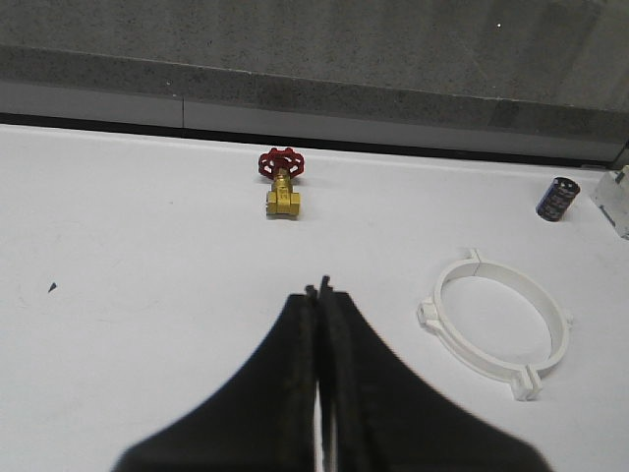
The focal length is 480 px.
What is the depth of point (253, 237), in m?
0.49
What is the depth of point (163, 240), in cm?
46.5
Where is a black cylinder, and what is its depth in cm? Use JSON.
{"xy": [564, 189], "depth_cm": 55.5}
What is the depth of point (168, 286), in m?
0.43
